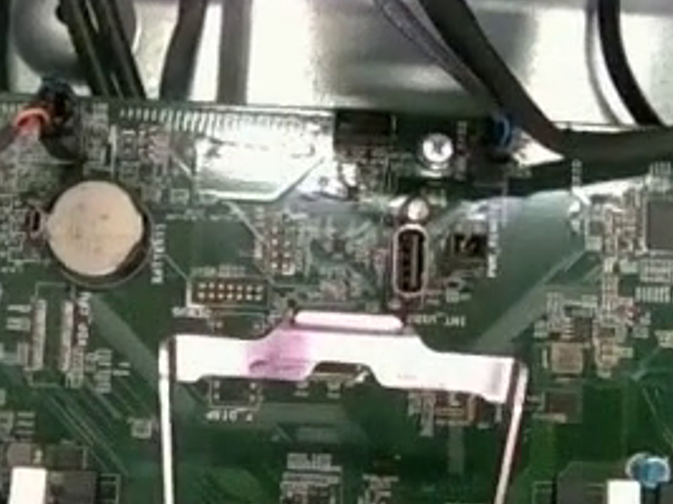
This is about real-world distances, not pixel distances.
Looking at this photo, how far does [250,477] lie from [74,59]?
10.6 cm

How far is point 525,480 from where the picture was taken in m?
0.205

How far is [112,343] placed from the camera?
8.28 inches

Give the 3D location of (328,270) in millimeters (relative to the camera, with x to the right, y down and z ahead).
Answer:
(-2, 4, 215)

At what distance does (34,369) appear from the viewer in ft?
0.685

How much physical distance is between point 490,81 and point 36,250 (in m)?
0.100

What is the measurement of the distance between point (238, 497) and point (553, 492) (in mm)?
66

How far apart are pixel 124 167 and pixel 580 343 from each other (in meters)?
0.104

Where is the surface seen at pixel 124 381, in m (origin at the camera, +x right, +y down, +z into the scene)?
(-0.044, 0.027, 0.209)

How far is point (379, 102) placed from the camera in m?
0.237

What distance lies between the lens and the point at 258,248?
21.6 cm

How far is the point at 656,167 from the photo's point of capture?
0.222 meters

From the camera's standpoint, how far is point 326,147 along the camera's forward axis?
221mm

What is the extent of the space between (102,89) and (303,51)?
0.153 feet

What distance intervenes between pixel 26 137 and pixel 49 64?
0.091 feet

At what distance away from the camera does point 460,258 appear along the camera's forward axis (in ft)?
0.682

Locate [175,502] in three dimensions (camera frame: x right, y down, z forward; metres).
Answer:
(-0.033, 0.051, 0.201)

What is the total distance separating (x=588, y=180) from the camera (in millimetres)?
221
